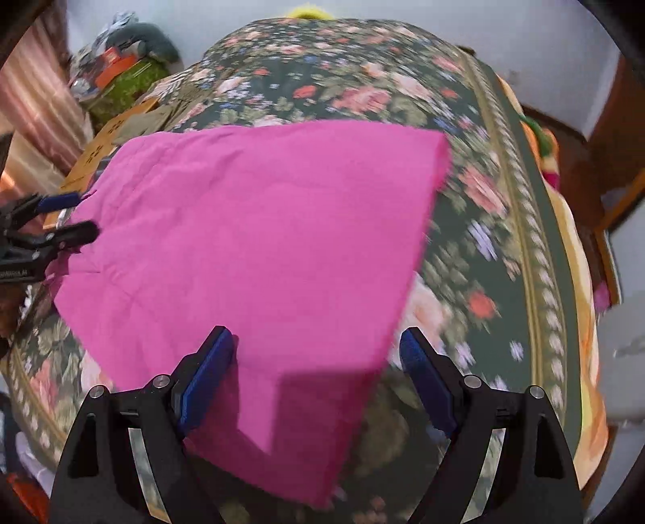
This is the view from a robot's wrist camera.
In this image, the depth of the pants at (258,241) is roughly 5.8 inches.
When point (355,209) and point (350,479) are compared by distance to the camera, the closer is point (350,479).
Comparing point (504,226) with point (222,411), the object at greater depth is point (504,226).
